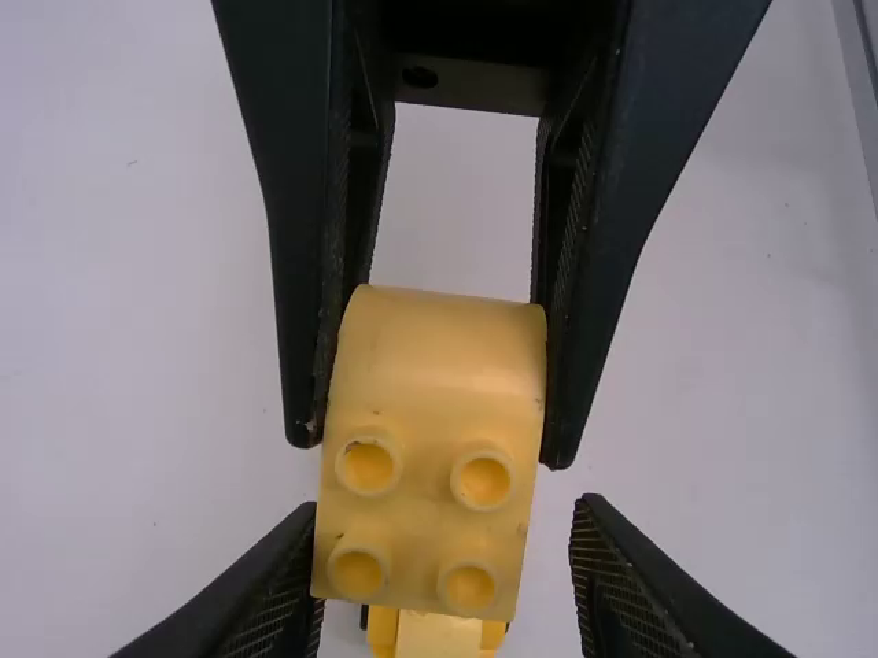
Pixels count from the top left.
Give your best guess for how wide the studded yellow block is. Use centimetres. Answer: 3.1
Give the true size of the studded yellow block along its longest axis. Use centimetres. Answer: 4.8
